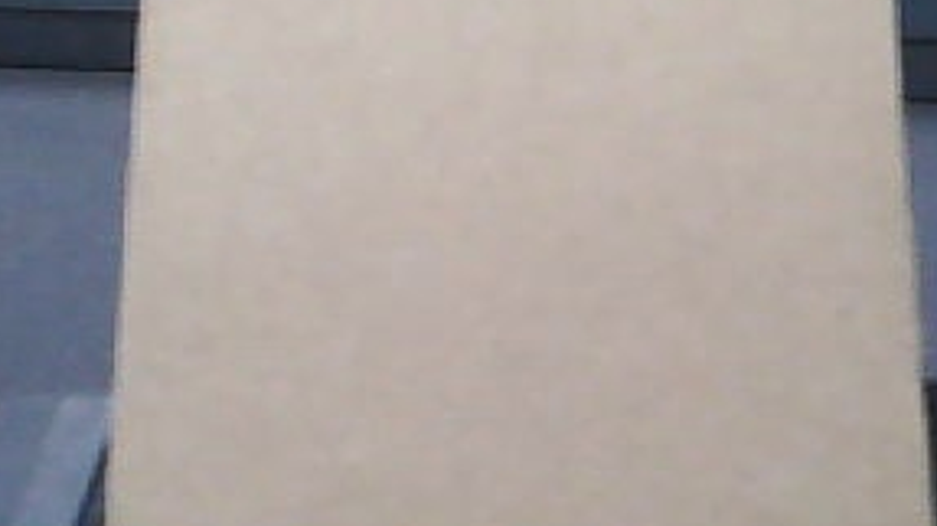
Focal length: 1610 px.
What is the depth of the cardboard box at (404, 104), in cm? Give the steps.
Physical size ≈ 4.5 cm
Opposite edges: (135, 104), (899, 104)
Apparent size = 899 − 135 = 764 px
Depth = focal length × physical size / apparent size = 1610 × 4.5 / 764 = 9.5 cm
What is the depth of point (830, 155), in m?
0.093
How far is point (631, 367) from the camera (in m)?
0.091
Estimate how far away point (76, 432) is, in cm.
9.6
